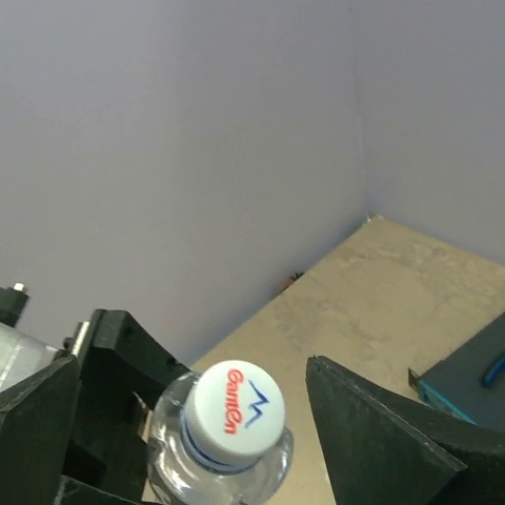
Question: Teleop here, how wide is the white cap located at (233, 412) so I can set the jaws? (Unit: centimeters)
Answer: 3.6 cm

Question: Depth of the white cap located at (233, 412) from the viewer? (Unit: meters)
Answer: 0.143 m

